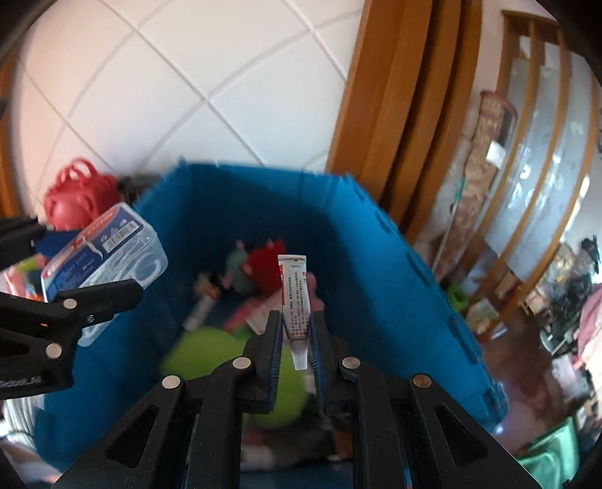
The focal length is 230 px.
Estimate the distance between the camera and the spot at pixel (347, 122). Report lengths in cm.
65.4
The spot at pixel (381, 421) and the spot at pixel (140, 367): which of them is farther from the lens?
spot at pixel (140, 367)
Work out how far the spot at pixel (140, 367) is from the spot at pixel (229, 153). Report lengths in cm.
70.0
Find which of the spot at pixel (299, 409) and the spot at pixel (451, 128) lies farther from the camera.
spot at pixel (451, 128)
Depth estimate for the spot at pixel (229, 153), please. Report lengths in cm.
73.0
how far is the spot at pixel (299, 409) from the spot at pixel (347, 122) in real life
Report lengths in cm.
73.6
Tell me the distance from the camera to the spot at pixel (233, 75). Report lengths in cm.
57.3
